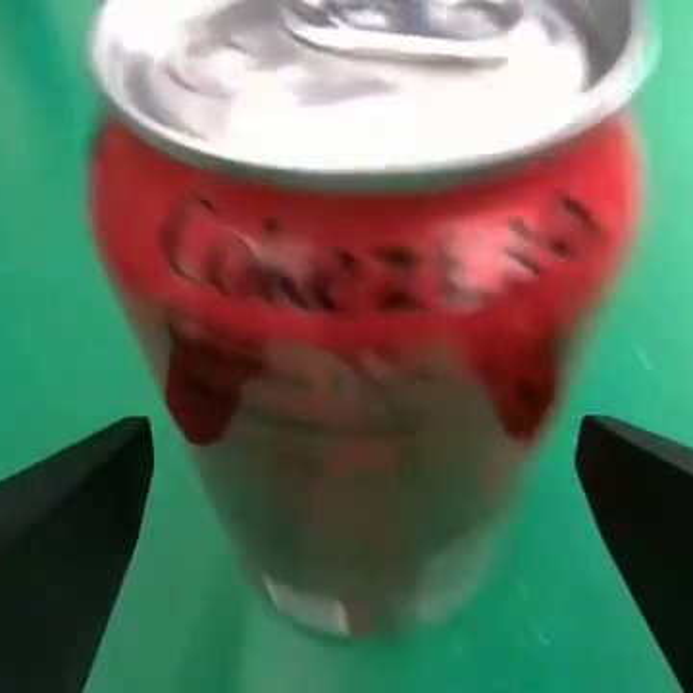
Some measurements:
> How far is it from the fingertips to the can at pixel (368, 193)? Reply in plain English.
The distance separating the can at pixel (368, 193) from the fingertips is 2.8 in.
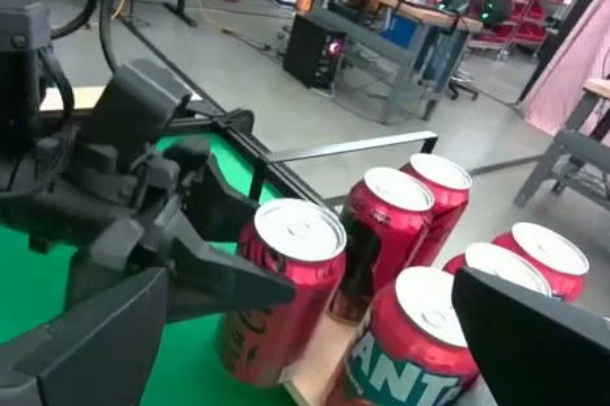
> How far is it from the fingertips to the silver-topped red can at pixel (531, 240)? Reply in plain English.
The distance separating the silver-topped red can at pixel (531, 240) from the fingertips is 10.2 in.
